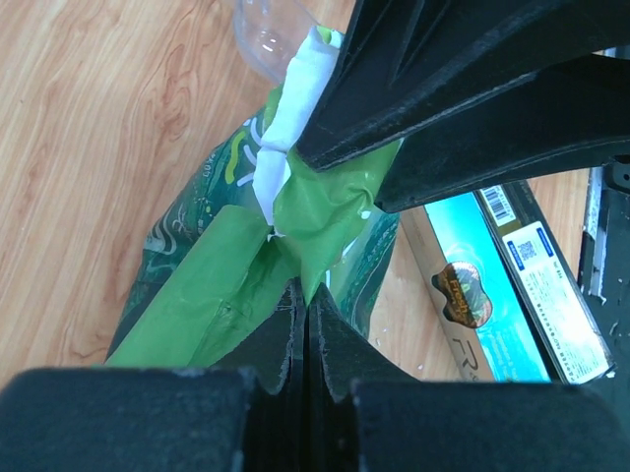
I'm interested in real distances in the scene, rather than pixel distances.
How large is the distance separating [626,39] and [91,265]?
31.4cm

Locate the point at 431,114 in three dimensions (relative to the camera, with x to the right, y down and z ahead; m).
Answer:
(0.031, -0.032, 0.112)

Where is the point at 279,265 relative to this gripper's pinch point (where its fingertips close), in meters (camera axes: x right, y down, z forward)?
(-0.010, -0.008, 0.005)

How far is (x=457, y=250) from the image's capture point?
302 mm

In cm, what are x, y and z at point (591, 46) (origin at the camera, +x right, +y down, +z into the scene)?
(5.6, -3.9, 8.7)

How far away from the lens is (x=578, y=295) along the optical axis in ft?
1.048

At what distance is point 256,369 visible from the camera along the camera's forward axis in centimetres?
7.5

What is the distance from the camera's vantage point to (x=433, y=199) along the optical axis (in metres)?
0.157

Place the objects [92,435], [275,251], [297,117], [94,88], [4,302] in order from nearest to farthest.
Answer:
[92,435] → [297,117] → [275,251] → [4,302] → [94,88]

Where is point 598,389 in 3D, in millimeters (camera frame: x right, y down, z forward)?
(234, 127, 349)

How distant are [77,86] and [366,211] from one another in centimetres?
28.9

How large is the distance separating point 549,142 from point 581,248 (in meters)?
0.297

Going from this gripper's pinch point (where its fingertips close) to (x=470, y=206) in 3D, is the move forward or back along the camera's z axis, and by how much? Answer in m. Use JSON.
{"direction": "forward", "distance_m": 0.161}

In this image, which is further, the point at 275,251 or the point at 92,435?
the point at 275,251

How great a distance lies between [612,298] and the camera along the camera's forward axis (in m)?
0.369

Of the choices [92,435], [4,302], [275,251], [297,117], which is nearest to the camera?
[92,435]

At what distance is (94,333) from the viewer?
292 mm

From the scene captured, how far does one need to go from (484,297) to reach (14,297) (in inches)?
12.81

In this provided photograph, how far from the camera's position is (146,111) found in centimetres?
32.7

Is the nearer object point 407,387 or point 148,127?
point 407,387

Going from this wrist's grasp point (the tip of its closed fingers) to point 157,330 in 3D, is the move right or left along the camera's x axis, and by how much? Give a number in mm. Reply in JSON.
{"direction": "left", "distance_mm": 56}

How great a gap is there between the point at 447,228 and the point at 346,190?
188mm

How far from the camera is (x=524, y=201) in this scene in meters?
0.327

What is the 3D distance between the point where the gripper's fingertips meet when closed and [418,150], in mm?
65

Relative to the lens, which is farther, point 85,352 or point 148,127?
point 148,127

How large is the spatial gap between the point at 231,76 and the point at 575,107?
0.908ft

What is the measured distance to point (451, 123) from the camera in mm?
152
